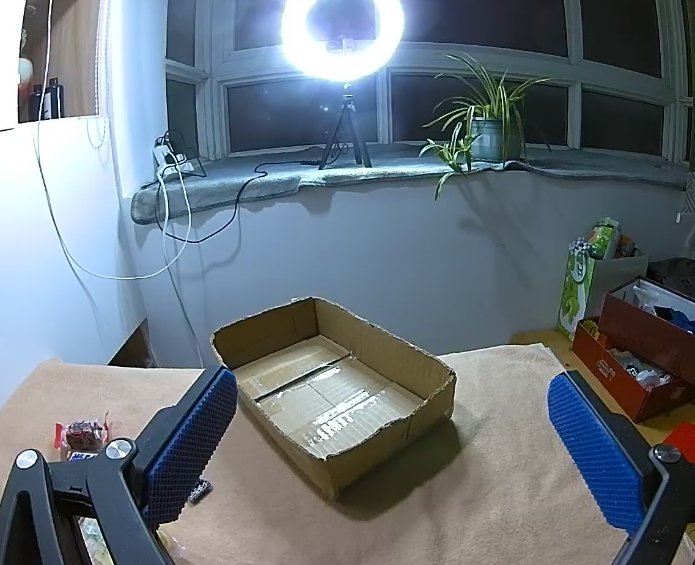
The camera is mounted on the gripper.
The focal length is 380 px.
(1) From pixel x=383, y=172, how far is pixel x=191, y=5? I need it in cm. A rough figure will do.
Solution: 120 centimeters.
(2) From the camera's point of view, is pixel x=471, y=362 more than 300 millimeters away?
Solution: Yes.
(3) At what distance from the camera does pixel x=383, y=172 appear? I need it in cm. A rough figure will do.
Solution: 77 centimeters.
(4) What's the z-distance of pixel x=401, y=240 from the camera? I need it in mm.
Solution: 830 millimeters.
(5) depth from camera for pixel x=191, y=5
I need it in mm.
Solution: 1125 millimeters.
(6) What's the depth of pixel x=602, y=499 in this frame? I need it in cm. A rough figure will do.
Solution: 7 centimeters.
